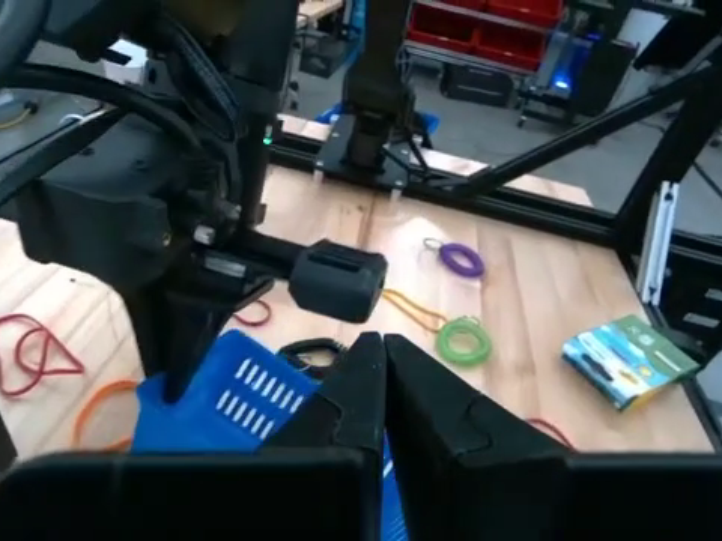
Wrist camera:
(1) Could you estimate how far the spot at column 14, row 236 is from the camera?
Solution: 445 mm
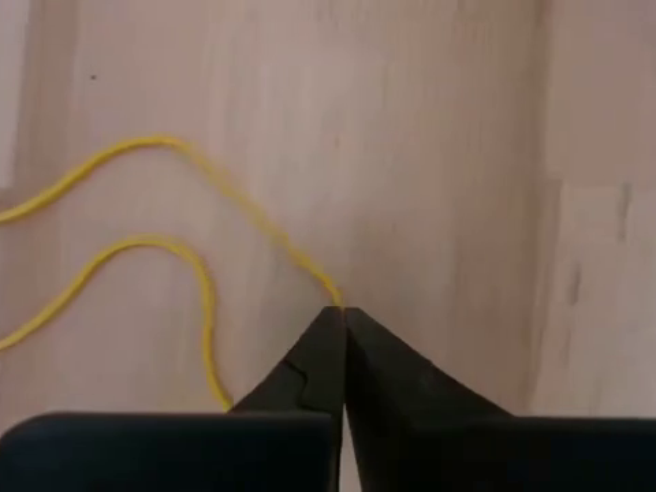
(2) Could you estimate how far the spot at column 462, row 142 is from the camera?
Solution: 113 mm
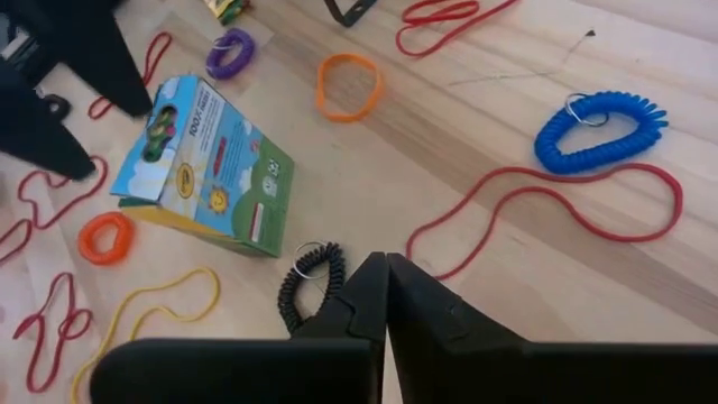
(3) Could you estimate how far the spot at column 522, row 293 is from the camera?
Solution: 180 mm
